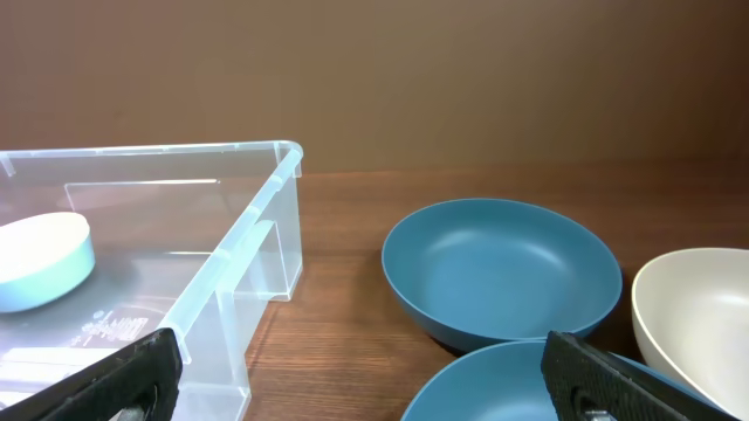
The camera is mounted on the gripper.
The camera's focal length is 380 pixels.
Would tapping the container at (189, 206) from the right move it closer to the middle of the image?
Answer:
no
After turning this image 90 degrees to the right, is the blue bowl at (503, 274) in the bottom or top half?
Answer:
bottom
